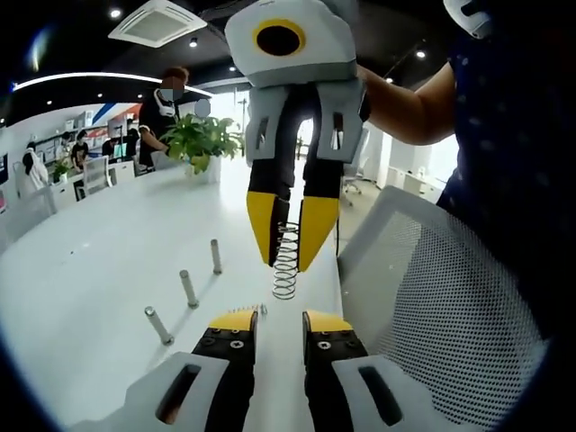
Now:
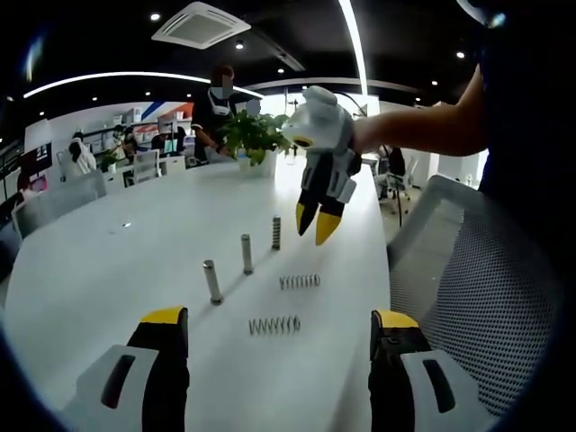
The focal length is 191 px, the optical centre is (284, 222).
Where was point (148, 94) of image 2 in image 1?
[100, 95]
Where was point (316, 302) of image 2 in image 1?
[266, 333]
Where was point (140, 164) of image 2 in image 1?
[90, 172]
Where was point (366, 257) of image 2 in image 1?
[316, 274]
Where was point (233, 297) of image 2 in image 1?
[183, 334]
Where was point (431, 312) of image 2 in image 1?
[388, 333]
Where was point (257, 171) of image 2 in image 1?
[202, 178]
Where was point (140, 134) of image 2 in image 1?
[91, 139]
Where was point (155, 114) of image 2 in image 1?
[105, 117]
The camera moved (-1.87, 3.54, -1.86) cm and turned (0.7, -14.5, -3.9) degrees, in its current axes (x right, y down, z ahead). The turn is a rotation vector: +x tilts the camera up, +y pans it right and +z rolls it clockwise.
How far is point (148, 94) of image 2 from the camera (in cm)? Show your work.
Same point in image 1: (100, 95)
Lens distortion: too large to triangulate
Estimated depth ≈ 295.9 cm
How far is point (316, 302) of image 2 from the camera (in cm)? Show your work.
Same point in image 1: (266, 333)
Lens distortion: too large to triangulate
Estimated depth ≈ 21.1 cm
